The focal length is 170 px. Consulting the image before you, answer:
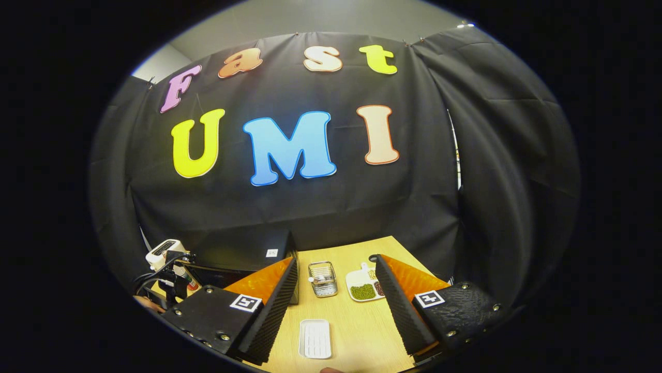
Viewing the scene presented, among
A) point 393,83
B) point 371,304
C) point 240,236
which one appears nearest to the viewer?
point 371,304

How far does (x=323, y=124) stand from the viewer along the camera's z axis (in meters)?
0.612

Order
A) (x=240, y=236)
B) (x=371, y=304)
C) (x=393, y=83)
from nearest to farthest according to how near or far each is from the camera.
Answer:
(x=371, y=304) < (x=240, y=236) < (x=393, y=83)

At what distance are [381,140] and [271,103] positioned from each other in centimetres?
49.7

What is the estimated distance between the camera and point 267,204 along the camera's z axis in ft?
2.072

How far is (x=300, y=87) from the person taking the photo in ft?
1.846

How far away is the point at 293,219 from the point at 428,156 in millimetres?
690

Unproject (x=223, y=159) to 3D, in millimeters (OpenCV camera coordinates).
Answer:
(-445, -142, 562)

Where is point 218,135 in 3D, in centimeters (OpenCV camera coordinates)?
(-47.6, -26.0, 53.5)

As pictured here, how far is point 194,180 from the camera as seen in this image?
540 mm

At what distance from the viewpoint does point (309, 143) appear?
2.032 feet

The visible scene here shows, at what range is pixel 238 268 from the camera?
0.313 meters

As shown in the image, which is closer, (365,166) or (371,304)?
(371,304)

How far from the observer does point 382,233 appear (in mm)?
733

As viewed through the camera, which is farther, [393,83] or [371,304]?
[393,83]

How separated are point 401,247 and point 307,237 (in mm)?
400

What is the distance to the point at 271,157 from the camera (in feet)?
1.986

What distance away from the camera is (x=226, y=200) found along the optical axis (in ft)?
1.949

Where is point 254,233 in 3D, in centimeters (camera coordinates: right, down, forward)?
(-27.1, 17.0, 51.6)

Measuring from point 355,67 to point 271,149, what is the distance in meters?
0.595

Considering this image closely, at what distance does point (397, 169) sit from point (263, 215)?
61.7cm

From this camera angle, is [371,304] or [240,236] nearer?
[371,304]

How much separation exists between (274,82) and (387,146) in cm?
59.3
